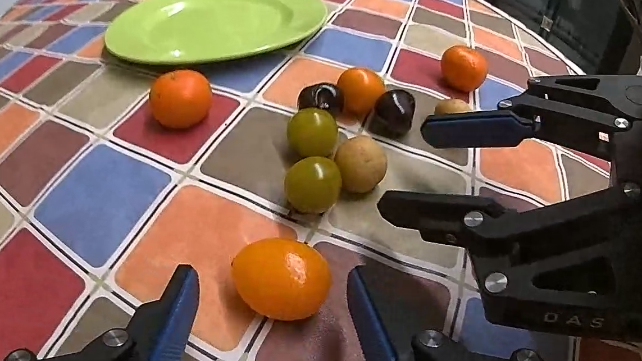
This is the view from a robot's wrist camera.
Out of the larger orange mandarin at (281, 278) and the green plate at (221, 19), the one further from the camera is the green plate.
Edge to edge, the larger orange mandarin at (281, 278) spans 1.5 inches.
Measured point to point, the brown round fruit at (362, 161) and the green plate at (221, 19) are 9.8 inches apart.
